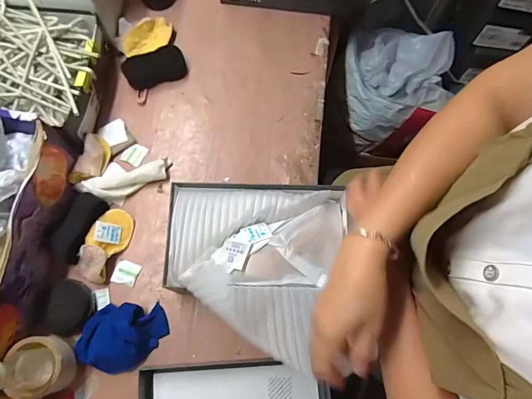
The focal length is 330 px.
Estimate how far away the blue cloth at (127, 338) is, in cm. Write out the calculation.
Opposite edges: (80, 333), (169, 333)
Real span ≈ 15.0 cm
Span in pixels = 169 - 80 = 89 px
Distance from the camera = focal length * real span / span in pixels = 330 * 15.0 / 89 = 55.6 cm
